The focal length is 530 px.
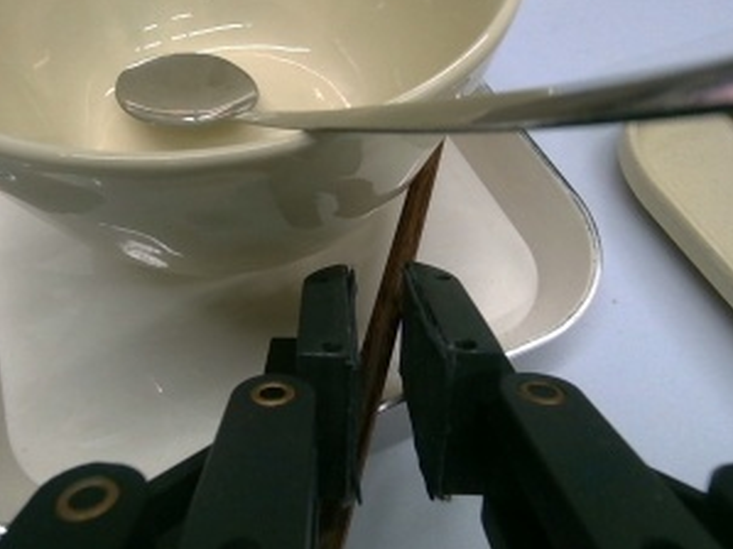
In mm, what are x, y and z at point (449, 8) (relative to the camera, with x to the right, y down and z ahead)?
(18, -58, 118)

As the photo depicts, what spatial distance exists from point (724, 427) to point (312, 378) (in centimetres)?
10.5

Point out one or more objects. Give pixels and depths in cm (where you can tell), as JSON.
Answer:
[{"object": "bowl", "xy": [192, 194], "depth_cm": 7.3}, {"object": "metal spoon", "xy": [361, 118]}, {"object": "brown chopstick", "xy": [393, 307], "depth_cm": 10.2}]

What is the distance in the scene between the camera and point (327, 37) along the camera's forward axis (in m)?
0.154

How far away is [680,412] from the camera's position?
128 mm

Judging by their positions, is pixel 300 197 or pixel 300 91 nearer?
pixel 300 197

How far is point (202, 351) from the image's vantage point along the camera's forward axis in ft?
0.401

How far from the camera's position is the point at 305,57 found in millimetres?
158

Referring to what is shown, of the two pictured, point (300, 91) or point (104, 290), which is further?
point (300, 91)

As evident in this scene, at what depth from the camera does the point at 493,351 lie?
0.242ft

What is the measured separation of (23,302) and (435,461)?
0.107m

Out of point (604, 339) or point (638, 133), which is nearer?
point (604, 339)

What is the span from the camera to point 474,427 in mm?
76

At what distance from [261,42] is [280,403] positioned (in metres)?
0.129

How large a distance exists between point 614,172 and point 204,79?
12.2cm

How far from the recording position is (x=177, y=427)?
0.113 meters

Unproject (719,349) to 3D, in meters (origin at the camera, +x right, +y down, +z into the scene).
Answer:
(0.086, 0.018, 0.137)

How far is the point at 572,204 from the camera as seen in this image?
134 millimetres
